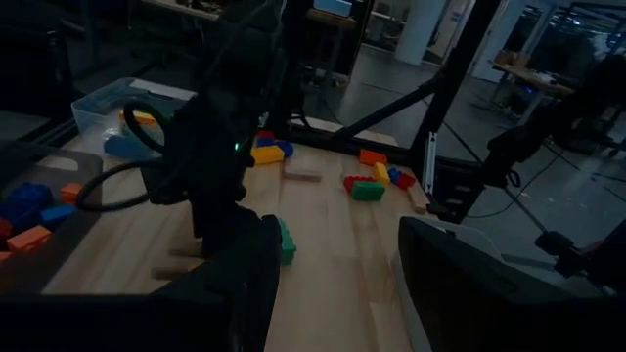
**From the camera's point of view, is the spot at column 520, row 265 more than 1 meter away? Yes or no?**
Yes

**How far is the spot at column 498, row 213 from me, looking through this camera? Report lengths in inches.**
Approx. 102.1 inches

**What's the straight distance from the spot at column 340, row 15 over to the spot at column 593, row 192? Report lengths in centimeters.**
Approx. 341.2 centimeters

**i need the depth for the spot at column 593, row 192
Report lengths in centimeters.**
Approx. 350.3 centimeters

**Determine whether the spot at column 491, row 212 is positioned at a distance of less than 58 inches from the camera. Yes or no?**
No

